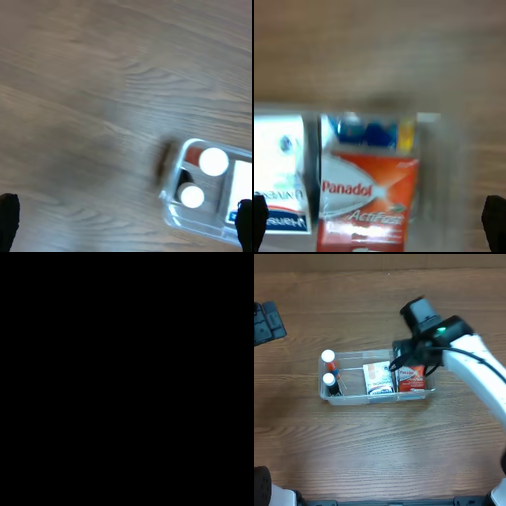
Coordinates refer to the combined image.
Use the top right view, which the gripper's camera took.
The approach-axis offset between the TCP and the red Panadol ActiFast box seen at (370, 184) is 6 cm.
